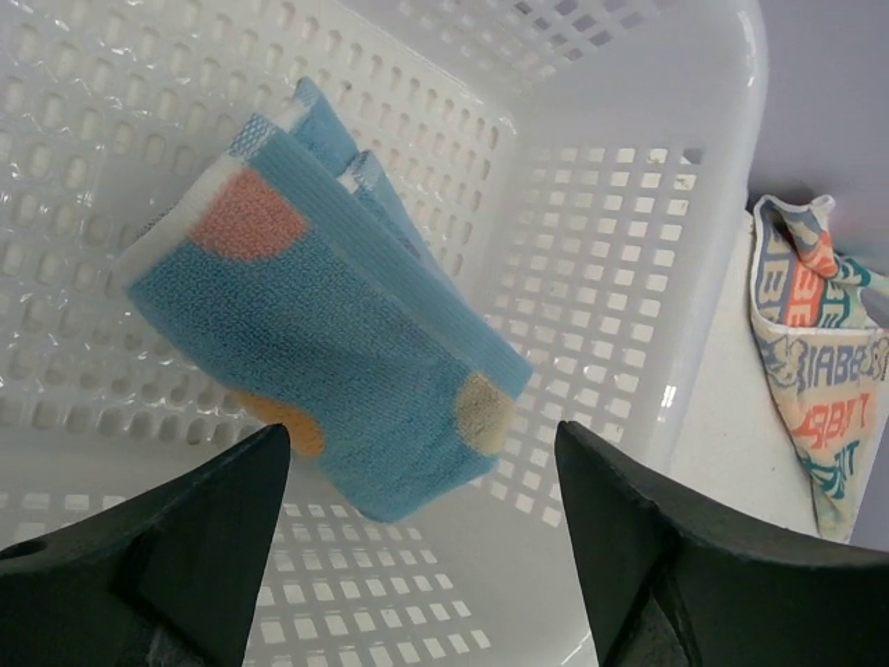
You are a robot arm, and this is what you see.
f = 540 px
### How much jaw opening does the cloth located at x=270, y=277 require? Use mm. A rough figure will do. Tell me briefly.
About 71 mm across.

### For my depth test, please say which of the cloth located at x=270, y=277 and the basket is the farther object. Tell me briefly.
The basket is further away.

